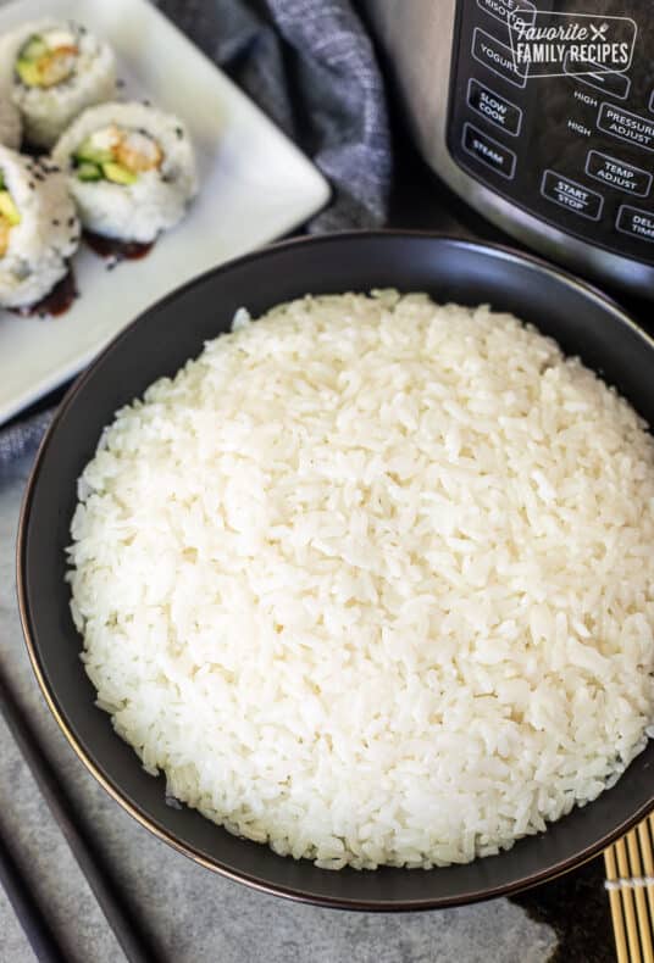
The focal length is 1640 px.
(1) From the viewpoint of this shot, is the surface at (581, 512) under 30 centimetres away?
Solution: no
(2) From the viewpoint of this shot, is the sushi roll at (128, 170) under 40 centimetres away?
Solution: no
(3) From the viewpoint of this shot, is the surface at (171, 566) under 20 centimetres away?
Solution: no
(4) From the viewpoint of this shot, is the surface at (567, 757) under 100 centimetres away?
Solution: yes
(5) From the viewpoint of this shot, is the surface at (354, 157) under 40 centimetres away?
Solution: no
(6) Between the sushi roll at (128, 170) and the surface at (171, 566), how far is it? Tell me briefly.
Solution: ~16.6 centimetres
